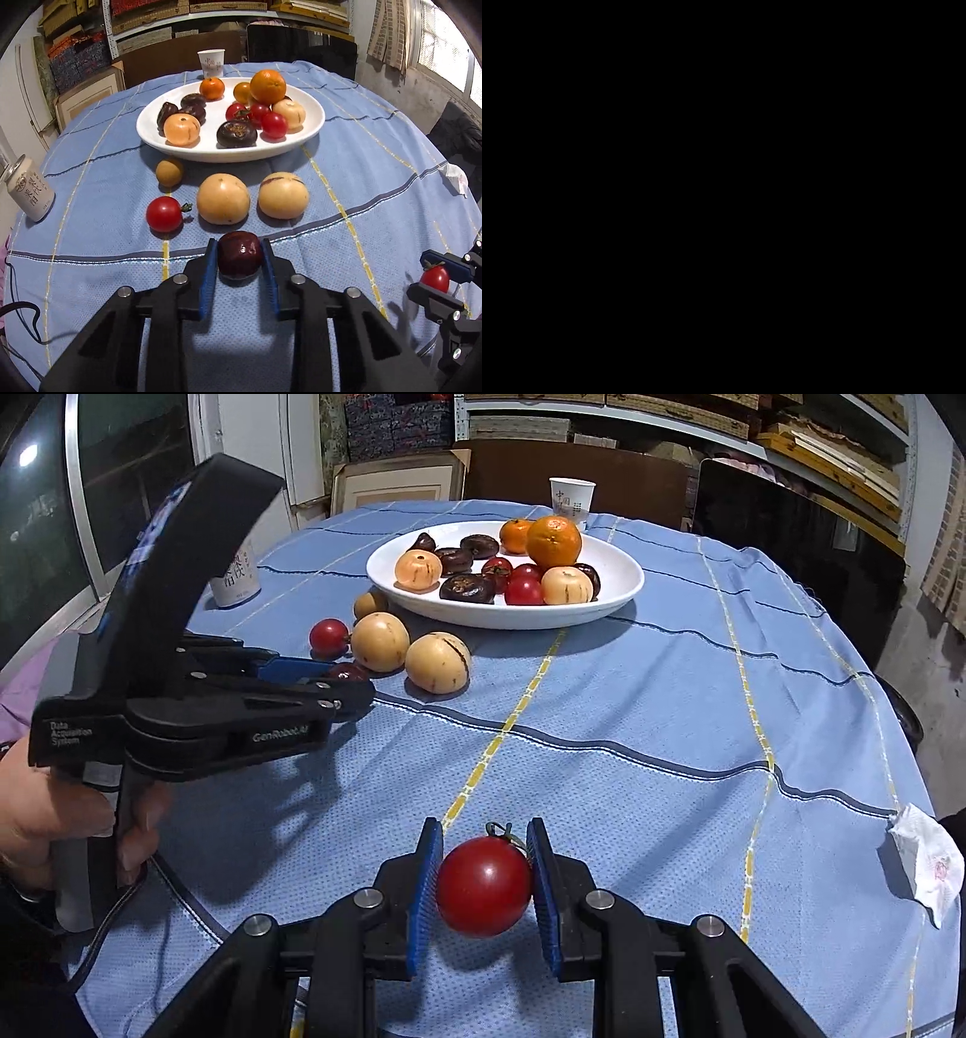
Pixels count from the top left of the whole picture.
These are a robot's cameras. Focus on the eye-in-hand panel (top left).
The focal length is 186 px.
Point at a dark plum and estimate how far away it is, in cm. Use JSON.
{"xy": [240, 254], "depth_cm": 10.8}
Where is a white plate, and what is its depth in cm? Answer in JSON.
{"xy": [313, 132], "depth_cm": 16.6}
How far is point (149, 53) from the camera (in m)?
0.84
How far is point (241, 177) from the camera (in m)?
0.18
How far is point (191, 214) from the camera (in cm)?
15.6
